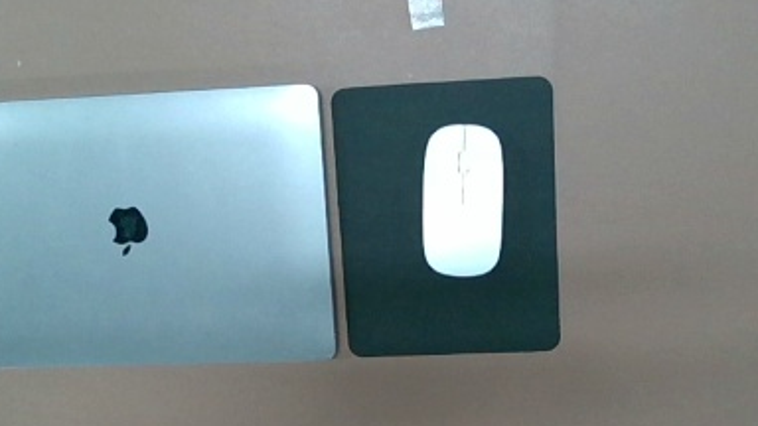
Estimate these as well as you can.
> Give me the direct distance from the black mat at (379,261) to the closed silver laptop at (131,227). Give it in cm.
19.2cm
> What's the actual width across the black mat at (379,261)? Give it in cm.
16.2cm
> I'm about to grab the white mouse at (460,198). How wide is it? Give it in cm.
5.9cm
